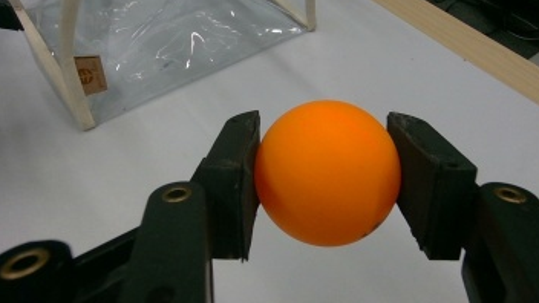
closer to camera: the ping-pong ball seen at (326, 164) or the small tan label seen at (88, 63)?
The ping-pong ball is in front.

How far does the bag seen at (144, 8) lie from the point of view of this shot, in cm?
Close to 38.1 cm.

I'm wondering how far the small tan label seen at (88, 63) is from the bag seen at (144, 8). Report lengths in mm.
My estimate is 154 mm.

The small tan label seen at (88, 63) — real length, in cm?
around 2.8 cm

